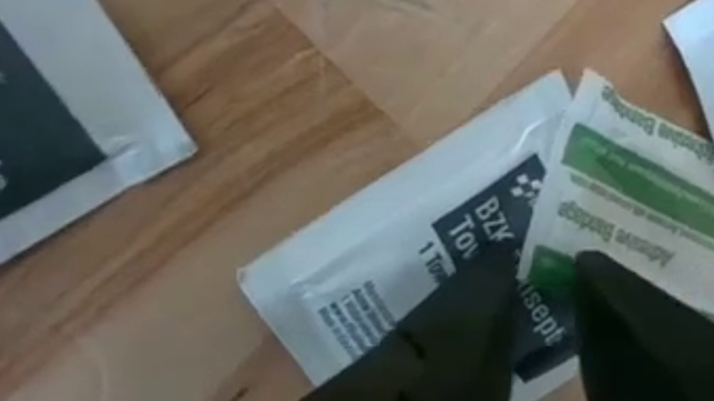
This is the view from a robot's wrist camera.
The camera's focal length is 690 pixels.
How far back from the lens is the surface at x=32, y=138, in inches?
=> Estimated at 3.4 in.
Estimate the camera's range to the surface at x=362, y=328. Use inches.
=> 4.1 in.
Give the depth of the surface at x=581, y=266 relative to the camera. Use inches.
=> About 3.8 in.
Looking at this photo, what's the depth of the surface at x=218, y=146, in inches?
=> It's 3.6 in away.
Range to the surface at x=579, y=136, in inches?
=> Roughly 4.1 in.
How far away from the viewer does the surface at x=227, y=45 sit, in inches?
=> Roughly 3.5 in from the viewpoint.
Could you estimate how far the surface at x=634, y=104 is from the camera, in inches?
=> It's roughly 4.2 in from the lens.
